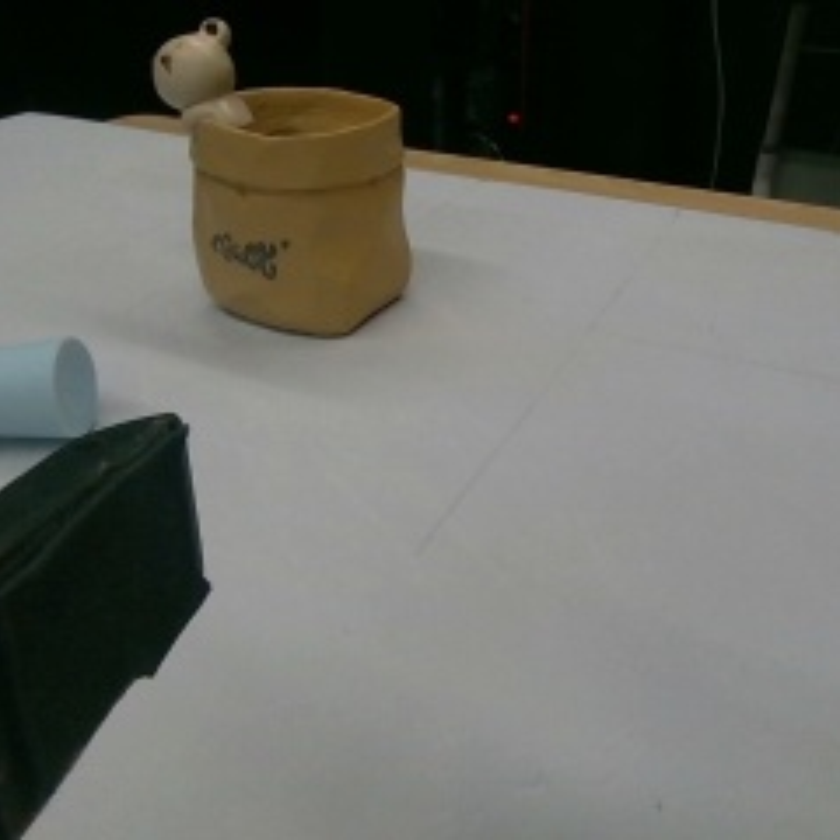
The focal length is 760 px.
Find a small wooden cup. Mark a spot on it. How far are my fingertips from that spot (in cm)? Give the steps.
Where the fingertips would meet: at (566, 463), depth ~ 11.2 cm
Small wooden cup: at (299, 176), depth ~ 25.7 cm
Forward = object depth - fingertip depth = 25.7 - 11.2 = 14.5 cm
Right of the fingertips ~ -7.9 cm
Down from the fingertips ~ -8.9 cm
Distance = sqrt(forward**2 + right**2 + down**2) = sqrt(14.5**2 + (-7.9)**2 + (-8.9)**2) = 18.8 cm
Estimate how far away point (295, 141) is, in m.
0.25
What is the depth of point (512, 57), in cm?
180.1
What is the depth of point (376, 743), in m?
0.15
